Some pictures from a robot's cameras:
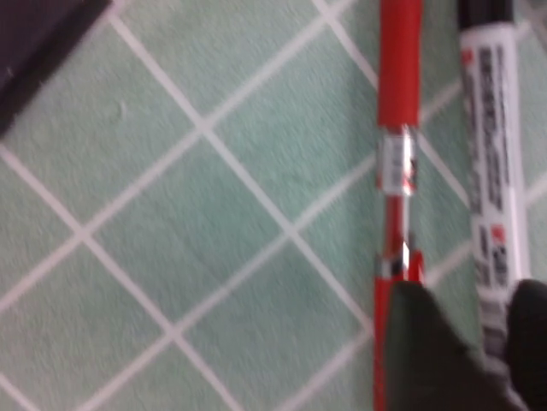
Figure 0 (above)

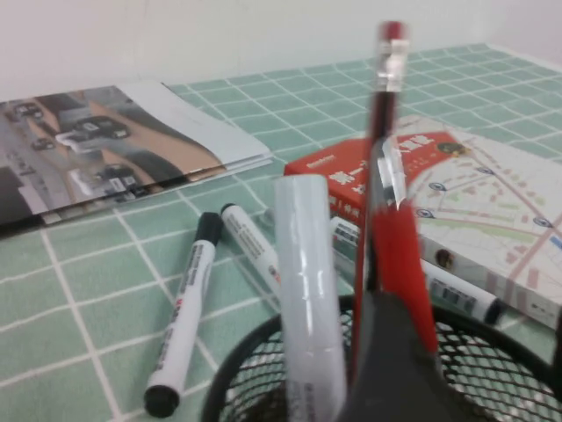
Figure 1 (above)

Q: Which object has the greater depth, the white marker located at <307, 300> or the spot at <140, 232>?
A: the spot at <140, 232>
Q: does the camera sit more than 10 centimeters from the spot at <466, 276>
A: yep
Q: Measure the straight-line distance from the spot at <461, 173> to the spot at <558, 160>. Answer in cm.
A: 12.1 centimeters
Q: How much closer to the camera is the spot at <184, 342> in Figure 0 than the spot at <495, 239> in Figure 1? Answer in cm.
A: 17.6 centimeters
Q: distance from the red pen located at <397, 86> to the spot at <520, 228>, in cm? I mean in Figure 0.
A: 5.2 centimeters
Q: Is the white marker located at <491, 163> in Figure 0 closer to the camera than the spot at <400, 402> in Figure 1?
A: nope
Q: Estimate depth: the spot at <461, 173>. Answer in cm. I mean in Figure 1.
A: 40.6 centimeters
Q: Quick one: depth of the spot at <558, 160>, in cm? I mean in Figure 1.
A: 46.5 centimeters
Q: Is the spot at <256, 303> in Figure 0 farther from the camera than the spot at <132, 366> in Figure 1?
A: nope
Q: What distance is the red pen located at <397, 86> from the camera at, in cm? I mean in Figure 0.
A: 14.5 centimeters
